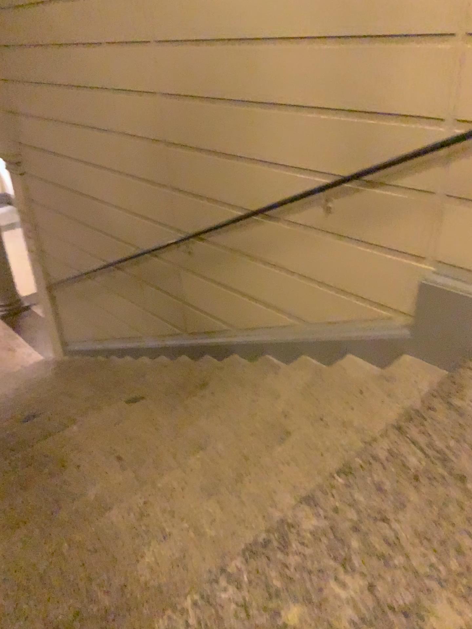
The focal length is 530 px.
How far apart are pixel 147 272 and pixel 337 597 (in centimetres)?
335

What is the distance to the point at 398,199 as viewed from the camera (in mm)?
2389

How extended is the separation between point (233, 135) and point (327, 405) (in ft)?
5.35

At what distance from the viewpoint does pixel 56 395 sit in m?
4.48

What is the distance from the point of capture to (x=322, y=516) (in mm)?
1601

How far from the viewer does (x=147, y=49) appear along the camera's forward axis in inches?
132

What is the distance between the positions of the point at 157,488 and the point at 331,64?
79.1 inches

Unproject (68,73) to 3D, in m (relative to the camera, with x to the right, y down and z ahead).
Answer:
(-1.31, -1.84, 4.13)

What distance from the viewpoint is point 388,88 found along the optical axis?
7.31 feet

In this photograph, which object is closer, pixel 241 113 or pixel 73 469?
pixel 73 469

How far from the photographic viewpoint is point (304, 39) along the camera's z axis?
2455 mm

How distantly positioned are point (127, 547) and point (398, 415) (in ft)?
3.72

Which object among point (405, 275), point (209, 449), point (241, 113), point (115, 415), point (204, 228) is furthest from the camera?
point (204, 228)

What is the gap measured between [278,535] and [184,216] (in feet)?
8.43

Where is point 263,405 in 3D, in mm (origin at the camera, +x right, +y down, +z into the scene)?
(143, 498, 2678)

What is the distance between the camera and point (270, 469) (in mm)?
1978

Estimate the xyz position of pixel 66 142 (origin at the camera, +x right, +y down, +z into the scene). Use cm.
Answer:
(-145, -142, 453)

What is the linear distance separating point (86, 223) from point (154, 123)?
162 centimetres

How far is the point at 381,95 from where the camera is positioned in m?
2.26

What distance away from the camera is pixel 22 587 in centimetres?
176

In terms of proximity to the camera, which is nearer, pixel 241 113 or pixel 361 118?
pixel 361 118

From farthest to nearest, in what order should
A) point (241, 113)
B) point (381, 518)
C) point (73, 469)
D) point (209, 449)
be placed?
point (241, 113) → point (73, 469) → point (209, 449) → point (381, 518)

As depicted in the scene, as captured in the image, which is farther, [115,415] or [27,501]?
[115,415]
